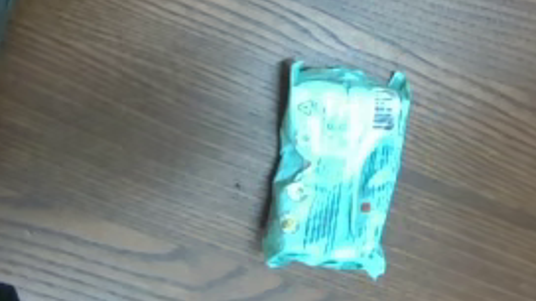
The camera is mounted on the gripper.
Estimate the green packet's real width, not how big it looks in the image. Use cm. Answer: 7.0cm
What's the overall length of the green packet, in cm? Answer: 11.6cm
What's the depth of the green packet in this frame, in cm? Answer: 37.6cm
